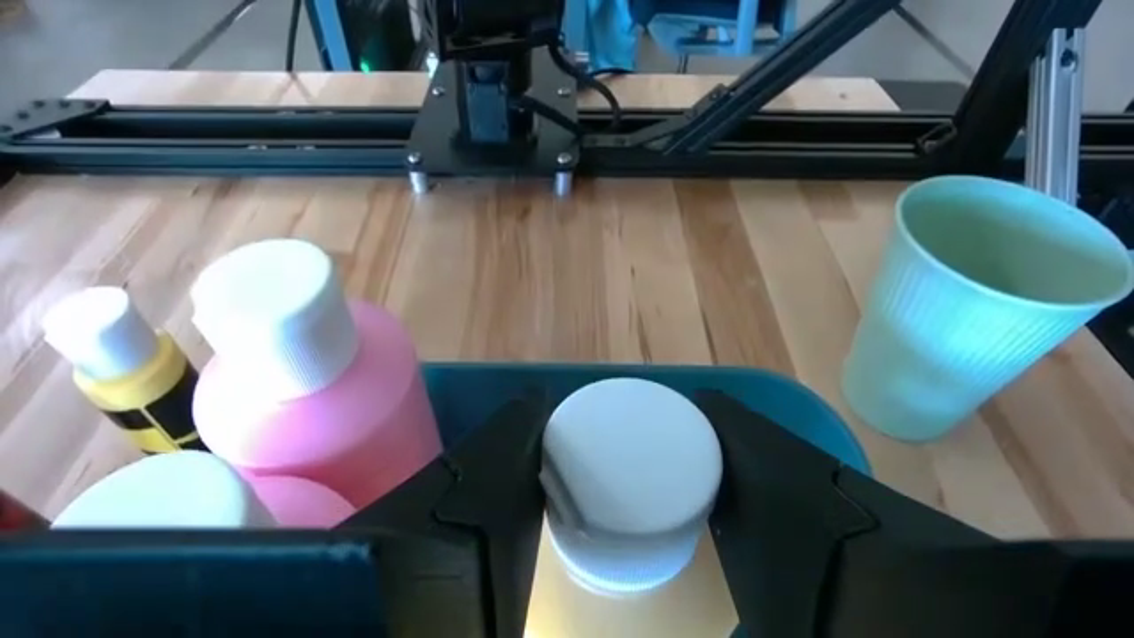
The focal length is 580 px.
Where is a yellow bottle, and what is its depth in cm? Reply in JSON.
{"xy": [135, 374], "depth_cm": 20.7}
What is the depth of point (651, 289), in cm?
35.3
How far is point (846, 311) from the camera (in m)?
0.341
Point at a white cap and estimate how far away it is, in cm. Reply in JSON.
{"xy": [273, 319], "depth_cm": 10.5}
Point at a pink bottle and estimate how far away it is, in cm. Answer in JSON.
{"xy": [312, 410], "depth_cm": 11.7}
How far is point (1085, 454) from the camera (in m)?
0.273
